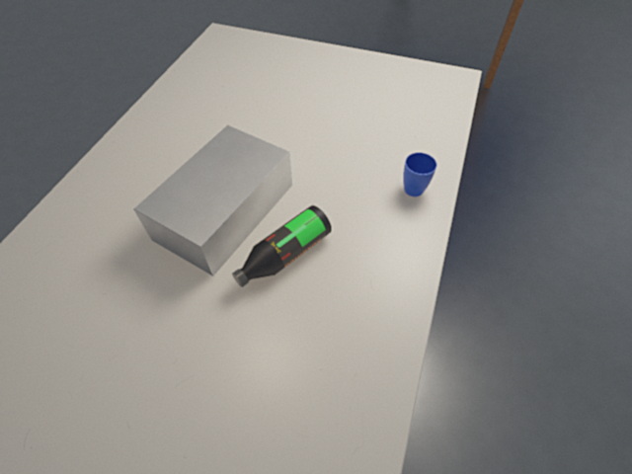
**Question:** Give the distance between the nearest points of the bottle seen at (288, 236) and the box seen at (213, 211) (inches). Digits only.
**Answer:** 1.6

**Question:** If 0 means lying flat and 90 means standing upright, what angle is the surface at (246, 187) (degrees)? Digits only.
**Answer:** 1

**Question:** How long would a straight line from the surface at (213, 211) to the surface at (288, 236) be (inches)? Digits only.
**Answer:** 5.2

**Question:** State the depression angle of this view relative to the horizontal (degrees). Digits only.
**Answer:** 55

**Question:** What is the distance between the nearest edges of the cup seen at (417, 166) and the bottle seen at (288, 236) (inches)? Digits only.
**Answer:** 7.2

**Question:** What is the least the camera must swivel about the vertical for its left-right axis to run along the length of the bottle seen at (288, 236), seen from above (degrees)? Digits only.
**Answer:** 42

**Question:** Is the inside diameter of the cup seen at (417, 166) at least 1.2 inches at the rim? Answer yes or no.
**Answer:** Yes.

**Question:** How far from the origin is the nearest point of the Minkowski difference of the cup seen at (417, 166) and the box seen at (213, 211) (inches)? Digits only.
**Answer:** 8.6

